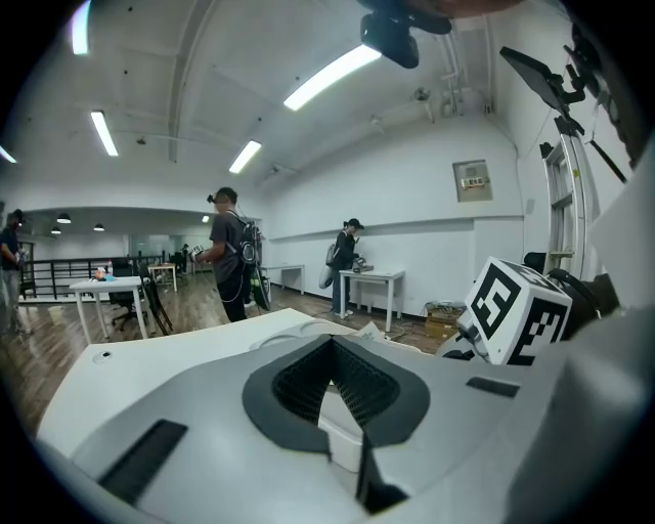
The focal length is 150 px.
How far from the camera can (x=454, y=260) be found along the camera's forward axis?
5.855ft

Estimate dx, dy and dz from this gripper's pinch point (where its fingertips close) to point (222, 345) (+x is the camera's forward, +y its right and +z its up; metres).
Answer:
(0.244, -0.315, -0.192)

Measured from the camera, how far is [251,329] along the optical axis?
470mm

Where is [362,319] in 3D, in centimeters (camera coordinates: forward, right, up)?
(227.7, 49.8, -93.8)

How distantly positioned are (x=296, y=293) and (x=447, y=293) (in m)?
3.23

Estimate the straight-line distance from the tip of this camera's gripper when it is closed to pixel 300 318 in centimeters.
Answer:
52.2

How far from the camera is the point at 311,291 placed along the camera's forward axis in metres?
3.56

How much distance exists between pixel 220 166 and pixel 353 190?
3.54 m

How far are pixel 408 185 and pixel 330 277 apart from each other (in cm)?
187.6

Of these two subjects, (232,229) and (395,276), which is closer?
(232,229)

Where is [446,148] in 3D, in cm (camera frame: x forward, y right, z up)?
(159.7, 164.1, 156.6)

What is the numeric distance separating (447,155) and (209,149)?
4.57m

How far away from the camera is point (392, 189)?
218.9 centimetres

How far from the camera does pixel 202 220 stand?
464.2cm

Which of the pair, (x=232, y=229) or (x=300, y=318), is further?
(x=232, y=229)

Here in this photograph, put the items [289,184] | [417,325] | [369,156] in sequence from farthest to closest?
[289,184] > [369,156] > [417,325]

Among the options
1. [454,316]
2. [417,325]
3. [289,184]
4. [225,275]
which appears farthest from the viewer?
[289,184]

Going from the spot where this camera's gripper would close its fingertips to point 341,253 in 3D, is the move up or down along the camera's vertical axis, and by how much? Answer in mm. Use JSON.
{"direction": "up", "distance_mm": 144}

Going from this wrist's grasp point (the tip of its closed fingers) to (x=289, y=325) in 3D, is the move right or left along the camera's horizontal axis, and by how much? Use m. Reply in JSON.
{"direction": "left", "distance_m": 0.155}

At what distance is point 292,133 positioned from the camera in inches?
95.62

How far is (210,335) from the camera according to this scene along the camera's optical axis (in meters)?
0.39

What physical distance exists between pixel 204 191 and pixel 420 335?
17.553 ft

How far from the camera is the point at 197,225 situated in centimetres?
453.7

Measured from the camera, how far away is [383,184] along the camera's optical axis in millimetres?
2269

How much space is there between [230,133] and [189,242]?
421.8cm

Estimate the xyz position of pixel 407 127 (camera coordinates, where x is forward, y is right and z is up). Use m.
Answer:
(1.873, 1.236, 2.119)

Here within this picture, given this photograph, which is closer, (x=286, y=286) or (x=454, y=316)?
(x=454, y=316)
